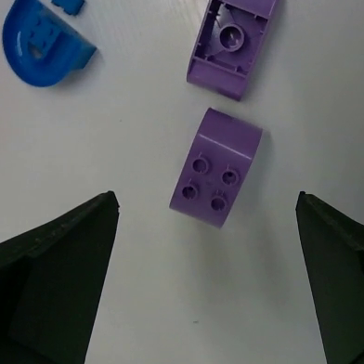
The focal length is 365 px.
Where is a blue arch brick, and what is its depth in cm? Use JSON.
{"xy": [46, 43], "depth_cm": 19.5}
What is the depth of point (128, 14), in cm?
20.2
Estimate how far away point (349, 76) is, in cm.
19.8
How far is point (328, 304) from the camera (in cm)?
11.0
